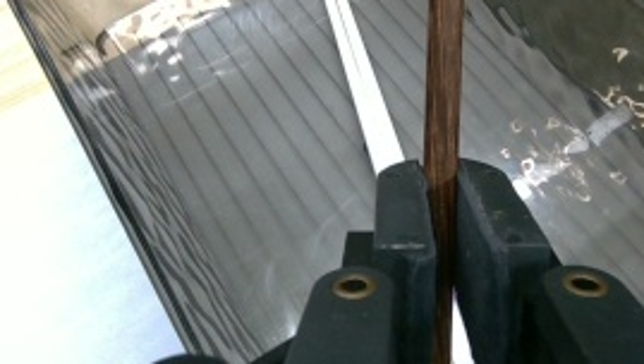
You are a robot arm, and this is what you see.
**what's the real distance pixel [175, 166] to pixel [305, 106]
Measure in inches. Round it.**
2 in

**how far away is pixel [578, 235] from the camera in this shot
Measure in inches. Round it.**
7 in

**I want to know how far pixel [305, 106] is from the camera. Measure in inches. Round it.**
9 in

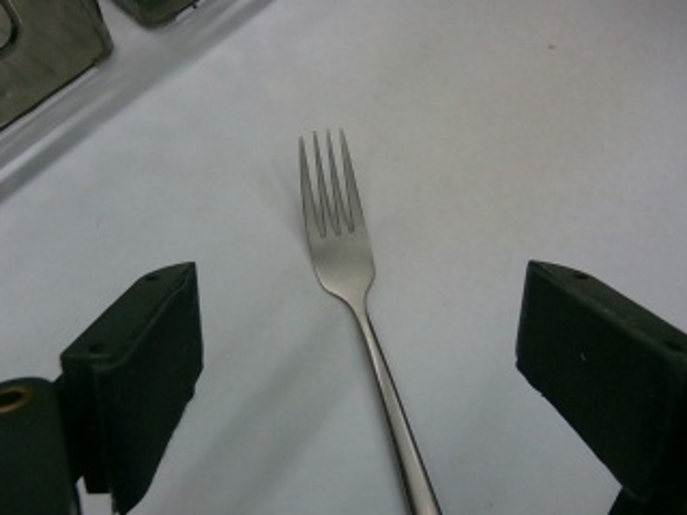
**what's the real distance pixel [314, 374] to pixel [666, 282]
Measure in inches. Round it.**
6 in

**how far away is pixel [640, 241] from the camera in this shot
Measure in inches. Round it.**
8 in

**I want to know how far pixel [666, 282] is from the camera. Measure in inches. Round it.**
8 in

